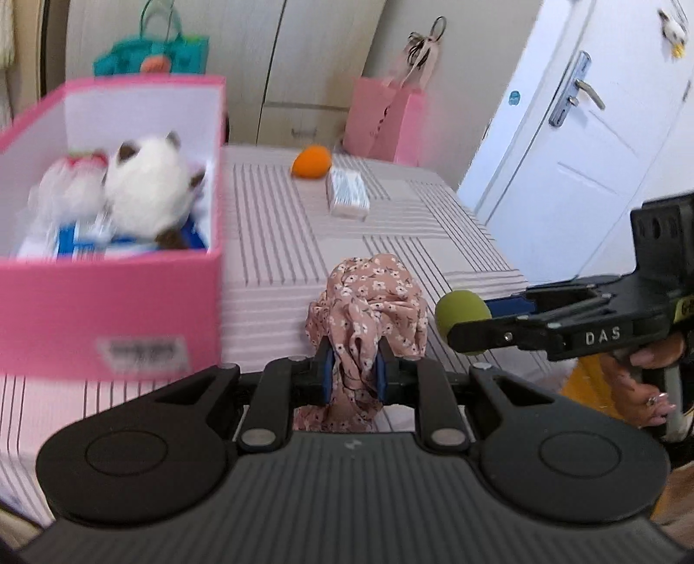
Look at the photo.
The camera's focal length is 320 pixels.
Given the surface at [374, 319] and the surface at [464, 296], return the one farther from the camera.
Answer:
The surface at [464, 296]
Given the surface at [259, 491] and the surface at [475, 106], return the one farther from the camera.
Answer:
The surface at [475, 106]
Given the surface at [238, 220] and the surface at [165, 377], return the one farther from the camera.
Answer:
The surface at [238, 220]
how far is the surface at [152, 128] from the surface at [475, 106] in real life
I need it in mm. Spell it out.
Answer:
Six hundred fifty millimetres
